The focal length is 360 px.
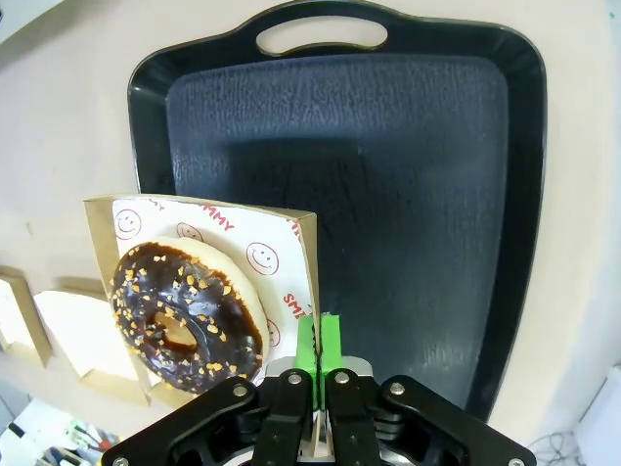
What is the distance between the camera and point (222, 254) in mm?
151

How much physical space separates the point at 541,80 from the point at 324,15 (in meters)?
0.137

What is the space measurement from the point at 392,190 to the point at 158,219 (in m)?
0.152

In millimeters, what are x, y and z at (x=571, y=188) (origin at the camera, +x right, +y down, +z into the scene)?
(192, -34, 211)

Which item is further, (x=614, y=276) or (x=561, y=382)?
(x=561, y=382)

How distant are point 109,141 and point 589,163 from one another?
386mm

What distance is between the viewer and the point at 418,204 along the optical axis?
0.236 m

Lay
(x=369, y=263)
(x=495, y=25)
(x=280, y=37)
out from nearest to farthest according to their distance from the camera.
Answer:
(x=495, y=25)
(x=280, y=37)
(x=369, y=263)

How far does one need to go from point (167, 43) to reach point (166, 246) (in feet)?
0.590

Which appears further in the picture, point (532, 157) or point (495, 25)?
point (532, 157)

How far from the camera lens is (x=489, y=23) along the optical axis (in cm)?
16.9

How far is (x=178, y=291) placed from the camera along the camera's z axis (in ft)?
0.467

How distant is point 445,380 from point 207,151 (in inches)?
10.83

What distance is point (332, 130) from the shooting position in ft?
0.758

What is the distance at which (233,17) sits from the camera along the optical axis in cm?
21.7

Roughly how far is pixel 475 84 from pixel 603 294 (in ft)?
0.692

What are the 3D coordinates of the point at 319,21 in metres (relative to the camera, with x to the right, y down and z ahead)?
(0.005, -0.140, 0.206)

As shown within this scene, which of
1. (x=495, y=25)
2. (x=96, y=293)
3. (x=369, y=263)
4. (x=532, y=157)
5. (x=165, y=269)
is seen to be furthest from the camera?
(x=96, y=293)

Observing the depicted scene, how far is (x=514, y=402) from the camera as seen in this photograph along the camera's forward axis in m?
0.282

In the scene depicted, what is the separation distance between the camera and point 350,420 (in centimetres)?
8.0

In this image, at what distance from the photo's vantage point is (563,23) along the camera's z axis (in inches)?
6.75

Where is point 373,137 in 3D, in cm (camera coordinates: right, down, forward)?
(4.1, -6.3, 22.8)

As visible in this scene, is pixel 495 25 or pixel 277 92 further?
pixel 277 92
